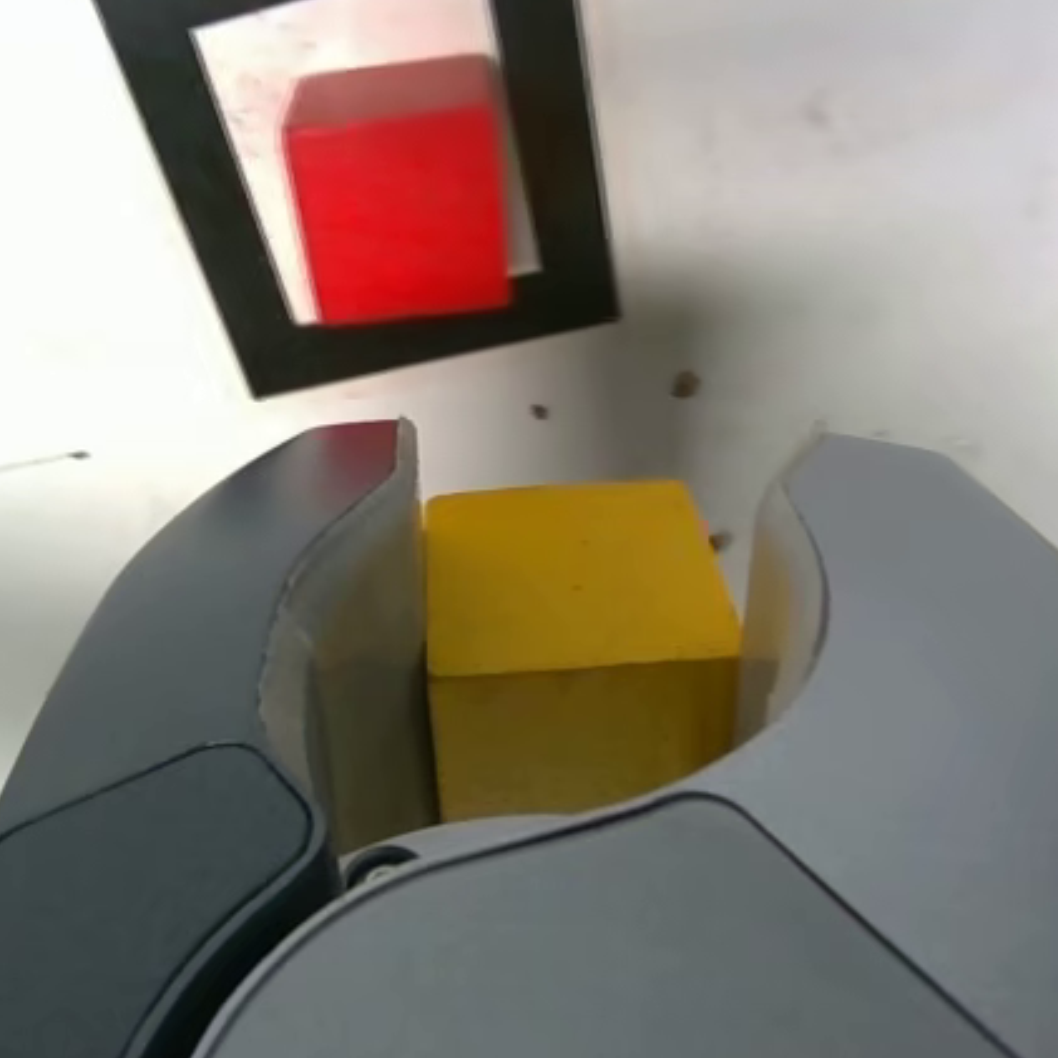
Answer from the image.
If crop_x is updated from the yellow cube at 581,614's center x to the red cube at 390,149's center x, does the crop move toward the left or right?
left
If you average the pixel positions of the red cube at 390,149 and the yellow cube at 581,614, is the result to the right or left of the red cube at 390,149?
right
